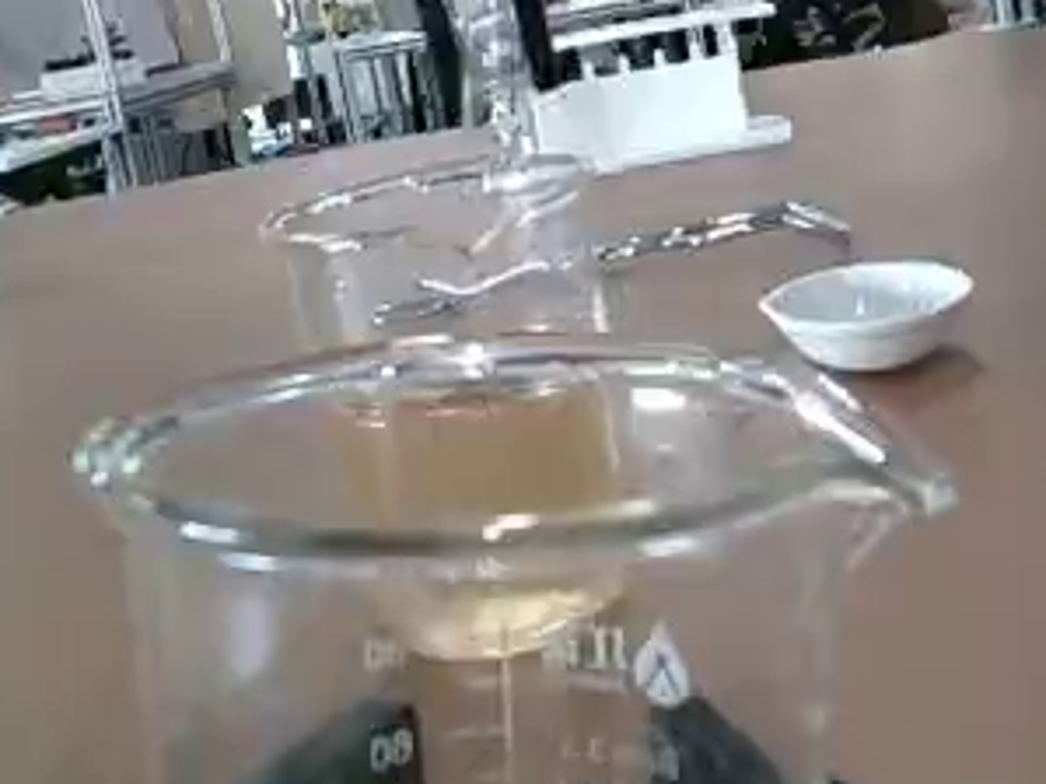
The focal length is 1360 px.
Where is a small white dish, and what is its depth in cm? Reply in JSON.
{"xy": [869, 316], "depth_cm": 44.8}
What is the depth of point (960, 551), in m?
0.31
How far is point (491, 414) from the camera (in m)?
0.15
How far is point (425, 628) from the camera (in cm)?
10.4
